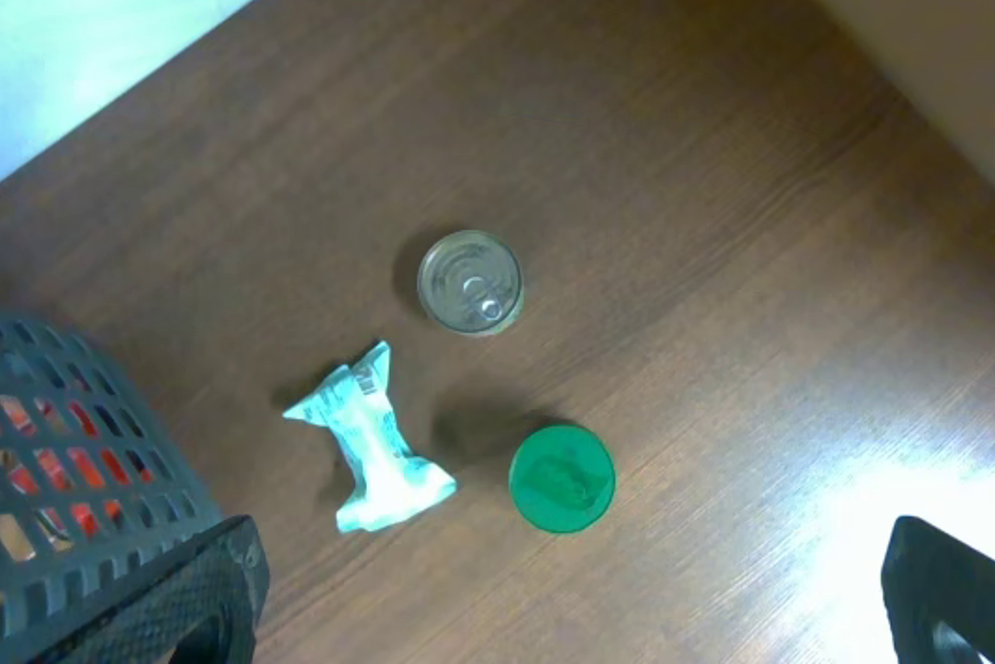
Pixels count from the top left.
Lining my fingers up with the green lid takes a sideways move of 1.2 cm left.
